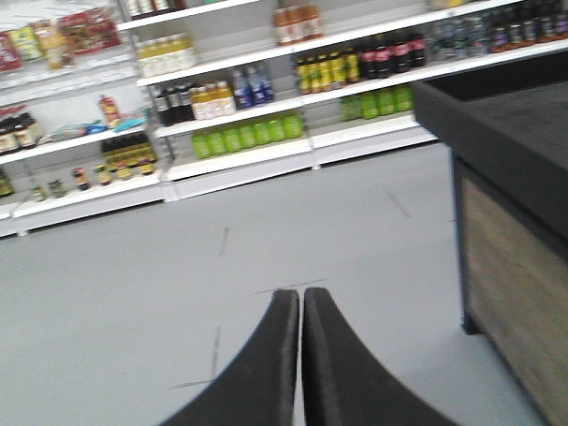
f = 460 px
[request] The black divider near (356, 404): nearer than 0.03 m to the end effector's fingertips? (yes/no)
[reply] No
